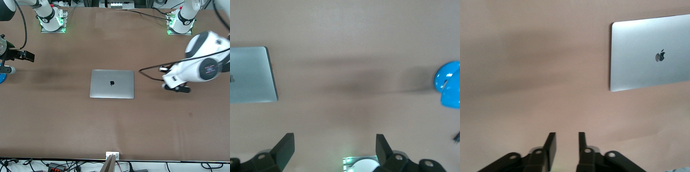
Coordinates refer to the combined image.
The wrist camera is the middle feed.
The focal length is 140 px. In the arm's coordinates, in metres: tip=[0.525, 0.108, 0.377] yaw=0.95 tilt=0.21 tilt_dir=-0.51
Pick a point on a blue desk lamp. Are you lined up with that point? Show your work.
Blue desk lamp: at (449, 84)
Spot straight below the gripper: (339, 70)
Gap right in the picture ≈ 0.266 m
Gap up in the picture ≈ 0.006 m (measured parallel to the ground, though from here the point appears below the landing spot)
Picture right, in the arm's axes = (cos(yaw), sin(yaw)) = (cos(0.95), sin(0.95)) = (0.582, 0.813)
Picture up, in the arm's axes = (-sin(yaw), cos(yaw)) = (-0.813, 0.582)
Move = gap right × picture right + gap up × picture up = 0.266 × (0.582, 0.813) + 0.006 × (-0.813, 0.582) = (0.150, 0.220) m
New position = tip + move = (0.525, 0.108) + (0.150, 0.220) = (0.675, 0.328) m
Distance to move = √(0.150² + 0.220²) = 0.266 m
Lined up (within 0.02 m)? 0.266 ≥ 0.02, so no
